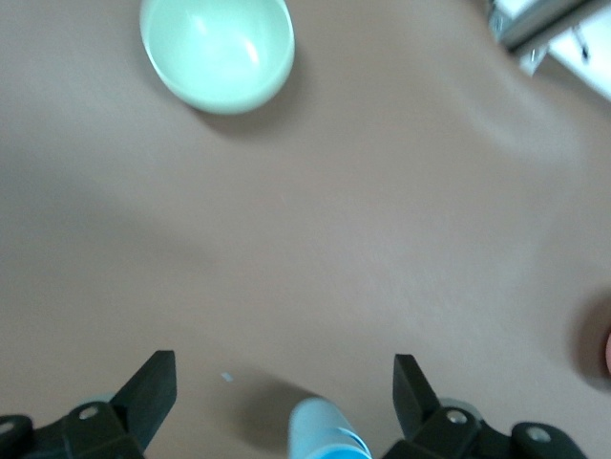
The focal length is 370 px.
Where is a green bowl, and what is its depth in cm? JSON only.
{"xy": [221, 53], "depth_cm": 38.0}
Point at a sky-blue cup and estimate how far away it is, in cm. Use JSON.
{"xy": [321, 434], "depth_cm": 32.2}
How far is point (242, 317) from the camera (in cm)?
39.7
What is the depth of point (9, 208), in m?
0.362
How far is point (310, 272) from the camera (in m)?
0.406
